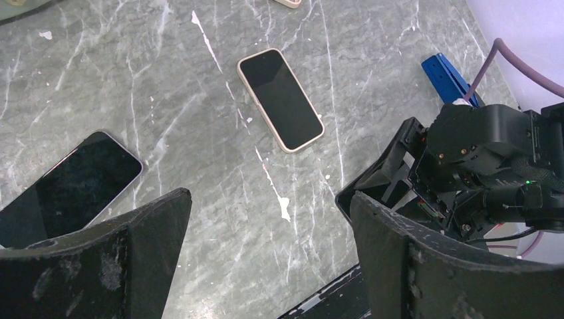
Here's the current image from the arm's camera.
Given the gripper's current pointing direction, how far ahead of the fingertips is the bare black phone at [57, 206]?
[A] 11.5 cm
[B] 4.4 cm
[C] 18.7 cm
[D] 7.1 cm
D
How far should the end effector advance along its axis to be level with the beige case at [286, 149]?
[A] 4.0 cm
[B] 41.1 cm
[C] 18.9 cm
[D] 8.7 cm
C
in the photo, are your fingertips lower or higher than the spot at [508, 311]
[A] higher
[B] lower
A
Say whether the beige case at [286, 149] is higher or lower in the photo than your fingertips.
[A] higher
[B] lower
A
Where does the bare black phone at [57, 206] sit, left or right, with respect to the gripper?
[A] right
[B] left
B
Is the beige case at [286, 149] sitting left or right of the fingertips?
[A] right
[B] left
A
